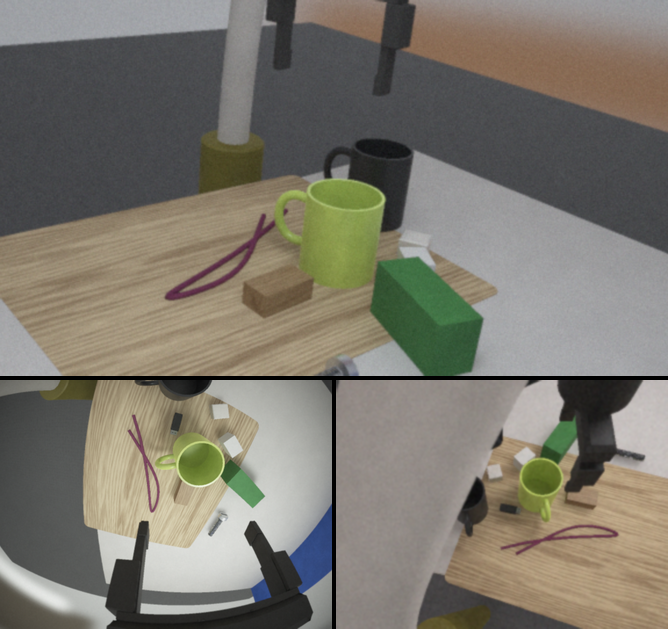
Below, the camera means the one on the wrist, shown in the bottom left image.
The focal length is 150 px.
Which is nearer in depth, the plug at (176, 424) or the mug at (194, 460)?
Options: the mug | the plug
the plug
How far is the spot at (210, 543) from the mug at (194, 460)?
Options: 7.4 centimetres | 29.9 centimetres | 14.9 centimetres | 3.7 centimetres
29.9 centimetres
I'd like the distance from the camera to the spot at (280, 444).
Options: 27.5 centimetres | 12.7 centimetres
27.5 centimetres
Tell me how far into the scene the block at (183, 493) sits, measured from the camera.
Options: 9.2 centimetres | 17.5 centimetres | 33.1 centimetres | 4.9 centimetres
33.1 centimetres
